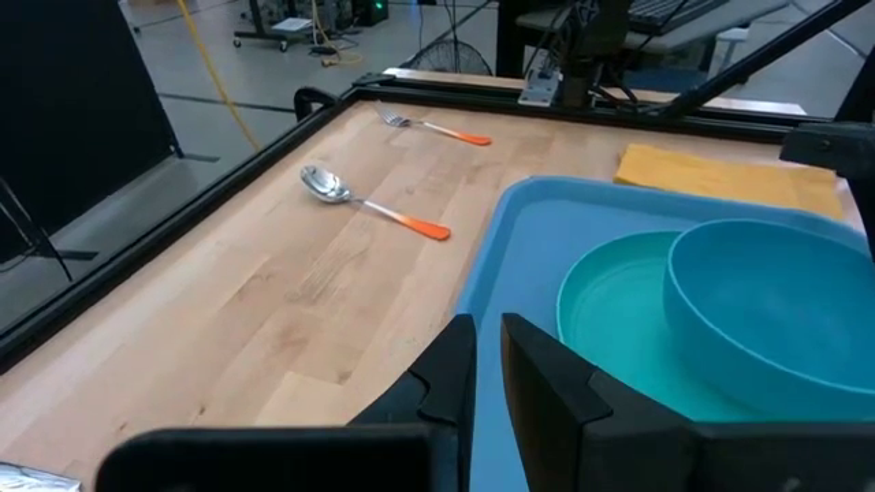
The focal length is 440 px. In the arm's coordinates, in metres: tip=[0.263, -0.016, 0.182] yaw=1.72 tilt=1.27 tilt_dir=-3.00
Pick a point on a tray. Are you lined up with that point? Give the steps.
Tray: pixel (561, 216)
Spot straight below the gripper: below the picture
Error right in the picture ≈ 0.126 m
Error up in the picture ≈ 0.334 m
Picture right, in the arm's axes = (cos(yaw), sin(yaw)) = (cos(1.72), sin(1.72)) = (-0.149, 0.989)
Picture up, in the arm's axes = (-sin(yaw), cos(yaw)) = (-0.989, -0.149)
Move = error right · picture right + error up · picture up = 0.126 · (-0.149, 0.989) + 0.334 · (-0.989, -0.149) = (-0.349, 0.075) m
New position = tip + move = (0.263, -0.016) + (-0.349, 0.075) = (-0.086, 0.059) m
Length of the move = √((-0.349)² + 0.075²) = 0.357 m
Lined up (within 0.02 m)? 0.357 ≥ 0.02, so no
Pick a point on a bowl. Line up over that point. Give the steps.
Bowl: pixel (770, 286)
Spot straight below the gripper: below the picture
Error right in the picture ≈ 0.238 m
Error up in the picture ≈ 0.169 m
Picture right, in the arm's axes = (cos(yaw), sin(yaw)) = (cos(1.72), sin(1.72)) = (-0.149, 0.989)
Picture up, in the arm's axes = (-sin(yaw), cos(yaw)) = (-0.989, -0.149)
Move = error right · picture right + error up · picture up = 0.238 · (-0.149, 0.989) + 0.169 · (-0.989, -0.149) = (-0.203, 0.210) m
New position = tip + move = (0.263, -0.016) + (-0.203, 0.210) = (0.060, 0.194) m
Length of the move = √((-0.203)² + 0.210²) = 0.292 m
Lined up already (within 0.02 m)? 0.292 ≥ 0.02, so no
